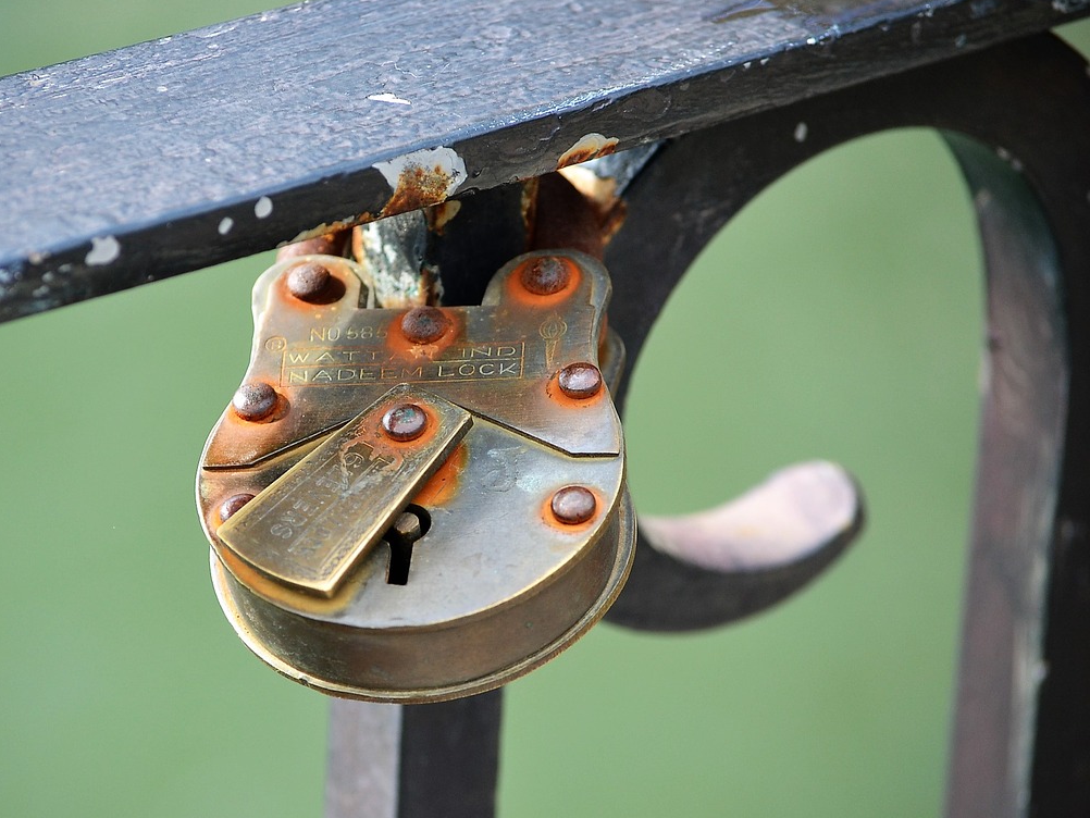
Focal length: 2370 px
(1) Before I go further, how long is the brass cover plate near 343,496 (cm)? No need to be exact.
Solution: 4 centimetres
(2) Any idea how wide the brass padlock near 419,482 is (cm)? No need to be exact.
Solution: 7 centimetres
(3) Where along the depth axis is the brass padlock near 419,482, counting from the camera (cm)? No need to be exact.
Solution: 37 centimetres
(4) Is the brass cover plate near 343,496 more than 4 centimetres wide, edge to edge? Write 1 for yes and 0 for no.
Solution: 0
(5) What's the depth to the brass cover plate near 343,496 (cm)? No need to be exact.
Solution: 37 centimetres
